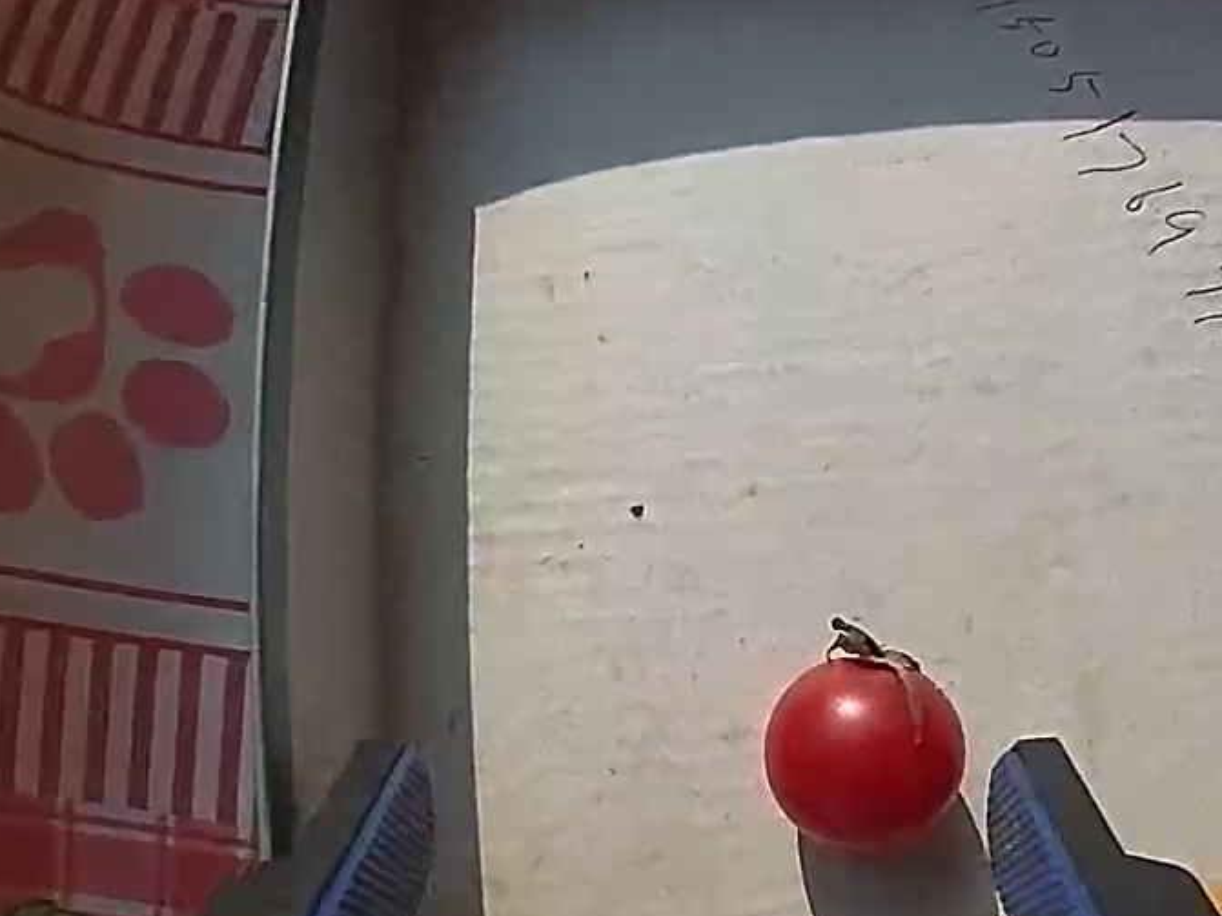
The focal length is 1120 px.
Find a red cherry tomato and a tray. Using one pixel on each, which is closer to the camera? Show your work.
Red cherry tomato: at (865, 740), depth ~ 11.9 cm
Tray: at (714, 281), depth ~ 14.9 cm
Compare the depths: 11.9 < 14.9
Closer: red cherry tomato
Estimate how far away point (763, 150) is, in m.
0.152
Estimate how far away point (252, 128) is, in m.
0.157
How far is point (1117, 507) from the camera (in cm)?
14.1
